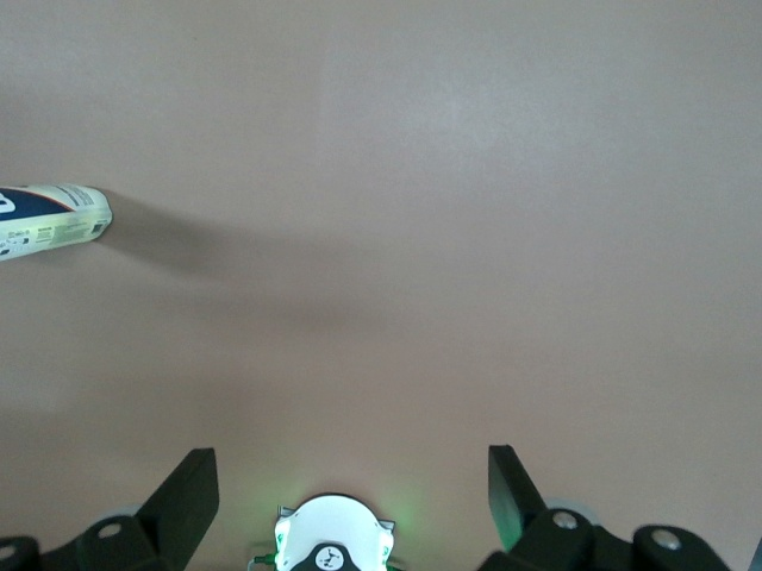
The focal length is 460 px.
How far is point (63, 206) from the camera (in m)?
0.522
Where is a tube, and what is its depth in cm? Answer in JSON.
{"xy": [54, 219], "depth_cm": 50.3}
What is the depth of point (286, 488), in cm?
71.4
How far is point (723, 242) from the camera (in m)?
0.607
